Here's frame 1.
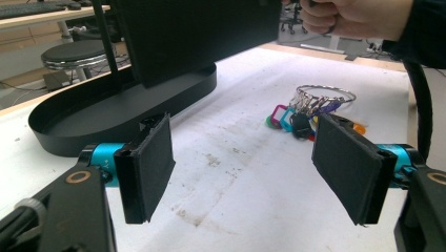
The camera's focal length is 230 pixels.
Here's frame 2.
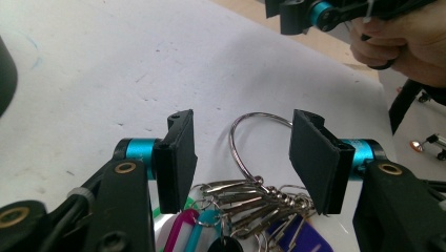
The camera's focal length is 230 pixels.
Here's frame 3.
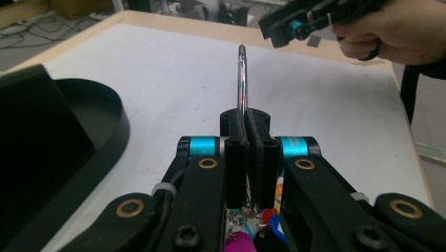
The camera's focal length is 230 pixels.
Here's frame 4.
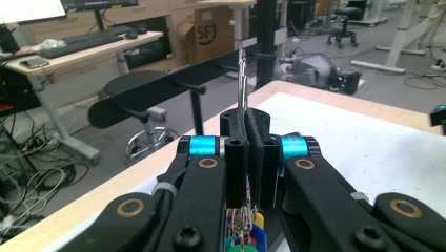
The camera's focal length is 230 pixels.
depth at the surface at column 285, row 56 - 275.4 cm.
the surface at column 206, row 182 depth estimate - 6.6 cm.
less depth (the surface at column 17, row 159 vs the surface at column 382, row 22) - The surface at column 17, row 159.
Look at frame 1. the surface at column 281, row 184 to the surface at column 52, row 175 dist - 23.9 cm.
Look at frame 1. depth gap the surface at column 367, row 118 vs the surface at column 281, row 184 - 9.0 cm.
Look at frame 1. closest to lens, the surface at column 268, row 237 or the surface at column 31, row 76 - The surface at column 268, row 237.
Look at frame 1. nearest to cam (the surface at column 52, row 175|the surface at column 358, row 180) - The surface at column 358, row 180.
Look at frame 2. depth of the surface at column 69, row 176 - 12.8 cm.
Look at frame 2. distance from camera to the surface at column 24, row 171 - 12.4 cm.
